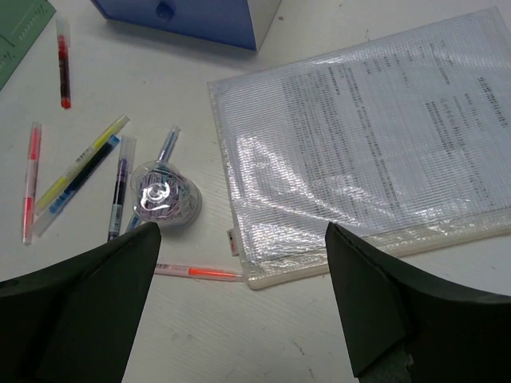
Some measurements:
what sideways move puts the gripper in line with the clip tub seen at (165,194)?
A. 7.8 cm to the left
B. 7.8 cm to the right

A. 7.8 cm to the left

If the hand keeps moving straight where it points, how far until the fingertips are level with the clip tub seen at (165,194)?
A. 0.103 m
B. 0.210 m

A. 0.103 m

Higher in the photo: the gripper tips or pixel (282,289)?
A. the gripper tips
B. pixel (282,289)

A. the gripper tips

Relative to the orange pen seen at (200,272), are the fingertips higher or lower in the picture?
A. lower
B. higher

B. higher

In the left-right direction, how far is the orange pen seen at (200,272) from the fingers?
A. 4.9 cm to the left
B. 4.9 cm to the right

A. 4.9 cm to the left

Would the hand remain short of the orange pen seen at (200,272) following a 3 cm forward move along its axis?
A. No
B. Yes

B. Yes

